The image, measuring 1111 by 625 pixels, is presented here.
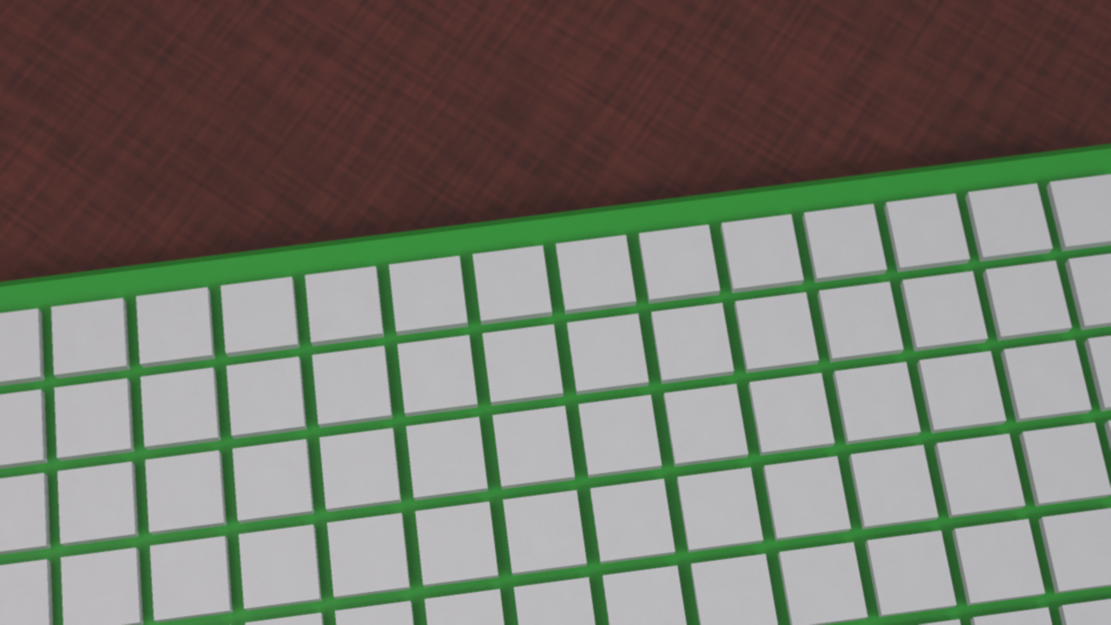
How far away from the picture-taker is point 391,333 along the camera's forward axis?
381mm

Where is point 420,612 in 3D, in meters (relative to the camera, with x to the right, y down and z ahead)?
(-0.029, 0.064, 0.361)

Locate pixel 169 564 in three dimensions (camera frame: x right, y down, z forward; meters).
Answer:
(-0.082, 0.054, 0.362)

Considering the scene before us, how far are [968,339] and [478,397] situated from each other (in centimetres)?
10.9

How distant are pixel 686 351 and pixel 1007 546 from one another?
3.16 inches

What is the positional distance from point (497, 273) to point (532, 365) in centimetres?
2.3

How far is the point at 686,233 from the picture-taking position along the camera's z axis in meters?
0.39

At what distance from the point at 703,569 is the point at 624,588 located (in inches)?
0.68

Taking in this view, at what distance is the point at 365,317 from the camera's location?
1.244 feet

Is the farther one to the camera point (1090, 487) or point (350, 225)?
point (350, 225)

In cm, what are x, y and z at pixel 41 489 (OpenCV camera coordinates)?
(-11.1, 3.8, 36.7)

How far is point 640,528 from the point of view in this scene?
1.192 ft

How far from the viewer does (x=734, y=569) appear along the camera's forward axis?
0.36 meters

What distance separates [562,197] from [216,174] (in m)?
0.08

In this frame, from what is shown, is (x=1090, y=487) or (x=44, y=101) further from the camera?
(x=44, y=101)

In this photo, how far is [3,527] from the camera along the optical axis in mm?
364

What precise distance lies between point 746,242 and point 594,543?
7.7cm

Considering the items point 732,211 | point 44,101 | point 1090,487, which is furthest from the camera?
point 44,101

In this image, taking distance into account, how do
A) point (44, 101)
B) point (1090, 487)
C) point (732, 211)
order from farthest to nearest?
point (44, 101) > point (732, 211) > point (1090, 487)

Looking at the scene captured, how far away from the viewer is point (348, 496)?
0.37 m

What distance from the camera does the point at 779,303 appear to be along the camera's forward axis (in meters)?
0.38

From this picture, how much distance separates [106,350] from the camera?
377mm
